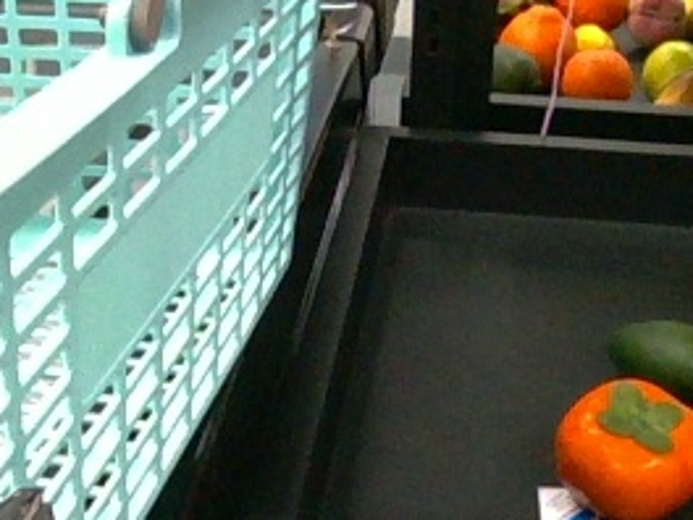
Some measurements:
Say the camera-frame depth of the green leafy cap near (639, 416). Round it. Roughly 0.60 meters
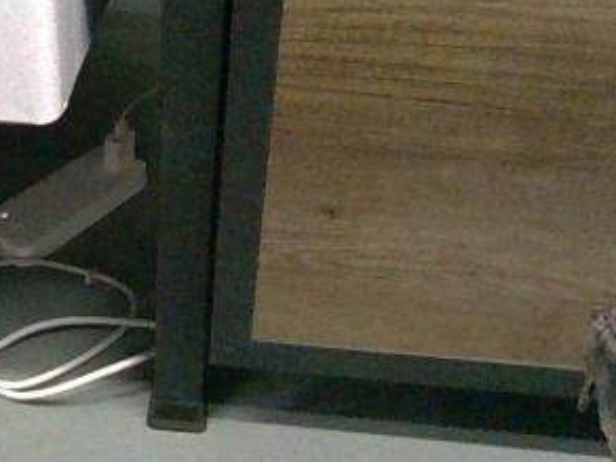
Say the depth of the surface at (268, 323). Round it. Roughly 0.65 meters
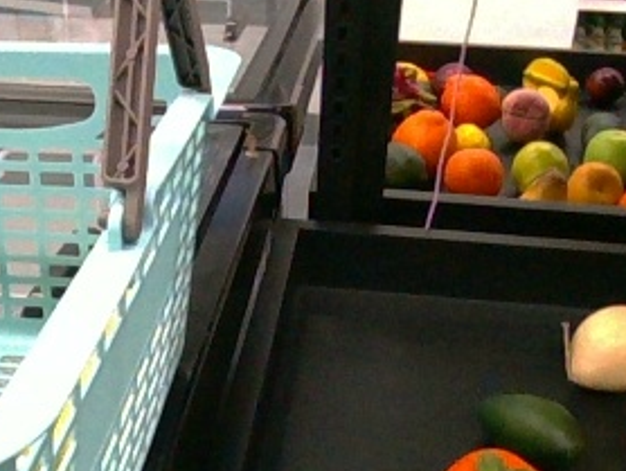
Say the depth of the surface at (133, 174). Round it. Roughly 0.28 meters
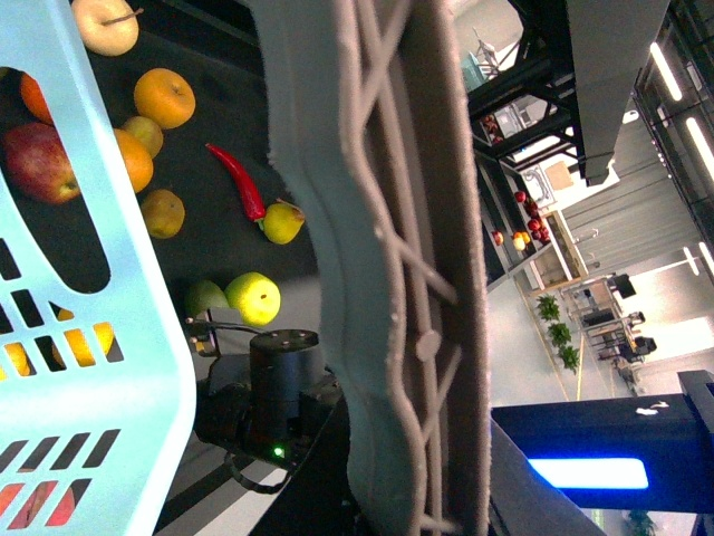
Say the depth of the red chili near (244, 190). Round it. Roughly 0.74 meters
